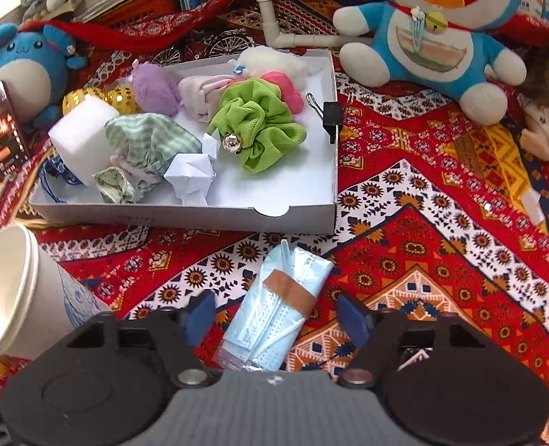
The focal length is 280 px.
Prompt: camera to the spot at pixel [131, 33] longer than camera to the spot at pixel [91, 72]? Answer yes or no.
Response: No.

Prompt: camera to the spot at pixel [107, 45] longer than camera to the spot at pixel [501, 190]? Answer yes or no.
Response: Yes.

Prompt: camera to the spot at pixel [362, 97] longer than camera to the spot at pixel [461, 286]? Answer yes or no.
Response: Yes.

Prompt: How much distance separates the camera from the spot at pixel [345, 202]?
Response: 198 mm.

Prompt: How far is the spot at pixel [107, 45] located from the spot at pixel [131, 33]?
Response: 45 mm.

